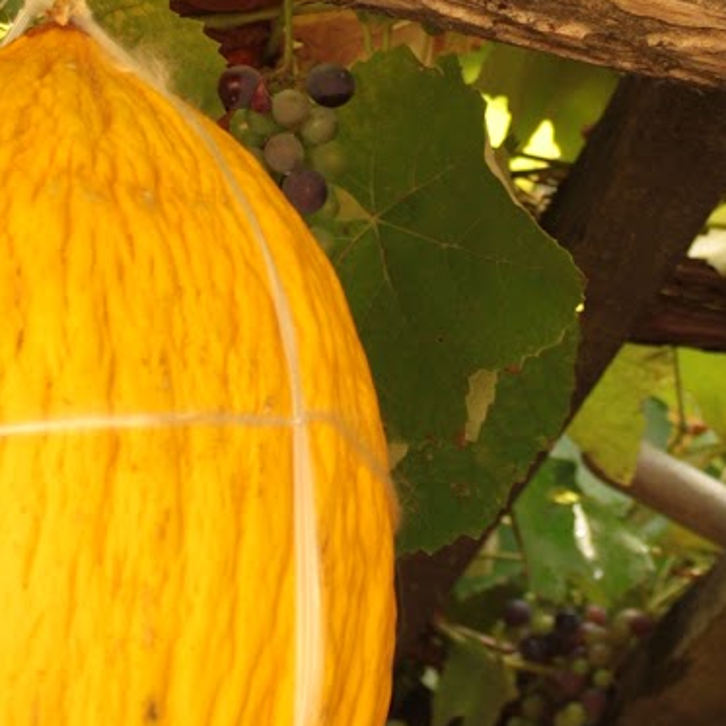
I want to know how far the point at (x=67, y=349) is from the camera. 25.3 inches
quick q: the grape leaf at (x=448, y=290) farther from cam than the hanging melon at (x=12, y=580)? yes
What is the depth value of the point at (x=65, y=672)? 24.7 inches
17 inches: is the point at (x=34, y=653) farther than that from the camera? yes
Report the depth value at the point at (x=162, y=255). 26.2 inches
